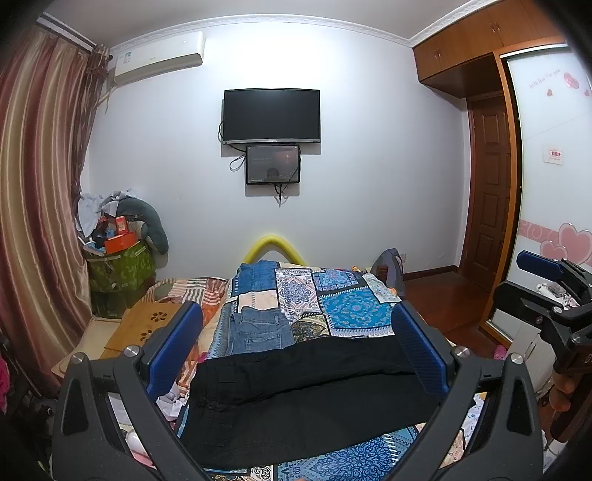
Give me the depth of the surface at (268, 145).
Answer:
The surface at (268, 145) sits about 152.6 centimeters away.
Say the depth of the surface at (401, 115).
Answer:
163.9 centimeters from the camera.
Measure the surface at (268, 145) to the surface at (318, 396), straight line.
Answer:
approx 153.0 centimeters
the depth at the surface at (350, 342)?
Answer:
It's 58.4 centimeters away.
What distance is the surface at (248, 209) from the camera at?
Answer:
Close to 169.9 centimeters.
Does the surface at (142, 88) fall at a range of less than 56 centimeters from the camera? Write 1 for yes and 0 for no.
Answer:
0
